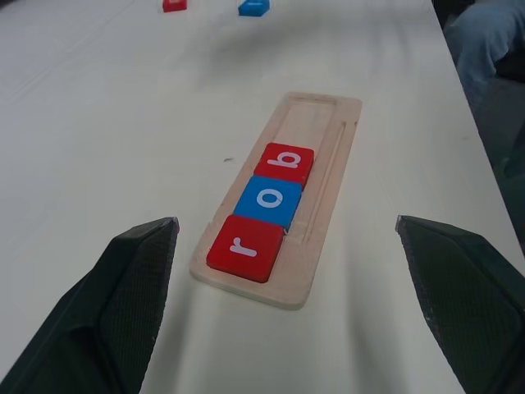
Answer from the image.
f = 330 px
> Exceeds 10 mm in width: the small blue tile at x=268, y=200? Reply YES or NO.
YES
